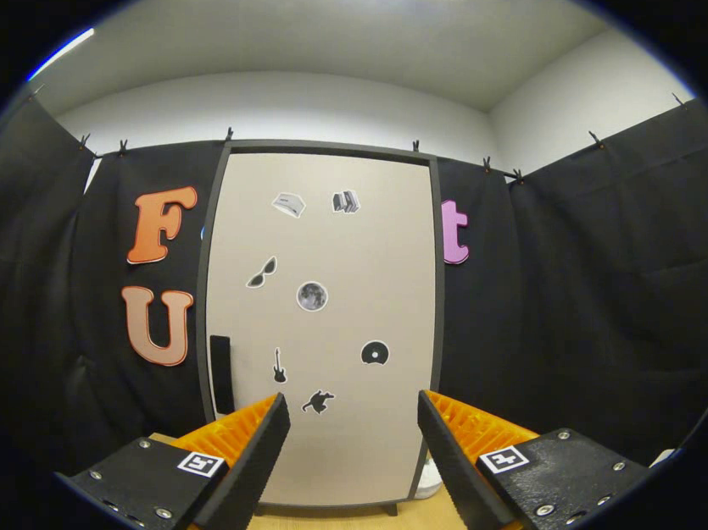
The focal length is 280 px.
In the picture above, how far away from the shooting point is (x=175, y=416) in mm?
742

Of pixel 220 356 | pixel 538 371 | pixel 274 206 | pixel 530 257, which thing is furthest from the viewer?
pixel 530 257

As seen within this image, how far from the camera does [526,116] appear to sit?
60.06 inches

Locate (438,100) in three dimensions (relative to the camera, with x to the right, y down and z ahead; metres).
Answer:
(0.753, -1.654, 1.894)

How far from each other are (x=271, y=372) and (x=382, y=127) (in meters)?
1.865

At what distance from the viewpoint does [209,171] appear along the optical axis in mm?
957

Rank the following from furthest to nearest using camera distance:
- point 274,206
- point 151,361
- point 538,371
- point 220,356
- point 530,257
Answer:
point 530,257, point 538,371, point 151,361, point 274,206, point 220,356

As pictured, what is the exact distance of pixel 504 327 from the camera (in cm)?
105.4

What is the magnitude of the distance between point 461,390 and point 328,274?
93.6 centimetres

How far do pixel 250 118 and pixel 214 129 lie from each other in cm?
25.5

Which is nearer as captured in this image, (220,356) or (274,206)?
(220,356)

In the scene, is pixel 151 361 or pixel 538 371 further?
pixel 538 371

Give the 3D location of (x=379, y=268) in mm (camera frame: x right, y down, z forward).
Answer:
(41, 7, 435)

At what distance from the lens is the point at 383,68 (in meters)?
1.671

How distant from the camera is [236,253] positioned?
40.8 cm

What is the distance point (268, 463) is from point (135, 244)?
3.704 ft

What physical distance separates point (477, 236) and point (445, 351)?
587mm

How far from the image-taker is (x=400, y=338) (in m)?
0.420

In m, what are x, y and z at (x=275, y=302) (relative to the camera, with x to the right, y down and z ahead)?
(-0.121, 0.066, 0.404)

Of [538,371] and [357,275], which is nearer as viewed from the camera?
[357,275]

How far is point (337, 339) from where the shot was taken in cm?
40.6

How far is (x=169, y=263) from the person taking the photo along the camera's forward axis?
0.850 meters

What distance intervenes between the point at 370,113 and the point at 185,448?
2110 mm
